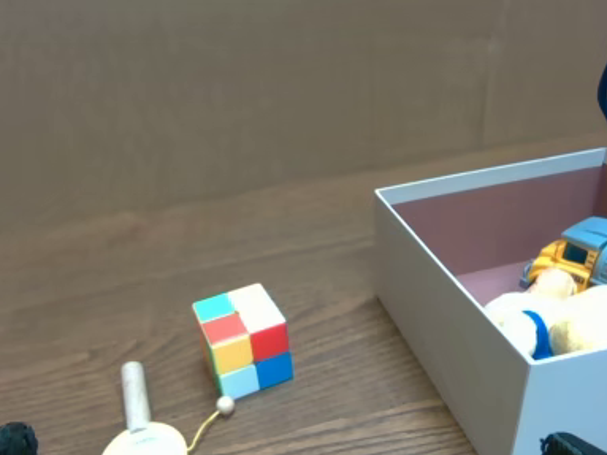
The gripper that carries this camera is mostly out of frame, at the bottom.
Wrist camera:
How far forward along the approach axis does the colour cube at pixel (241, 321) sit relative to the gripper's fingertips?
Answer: 21 cm
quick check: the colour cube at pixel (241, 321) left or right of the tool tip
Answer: Left
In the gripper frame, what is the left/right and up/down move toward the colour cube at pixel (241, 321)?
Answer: Left by 3 cm and down by 10 cm
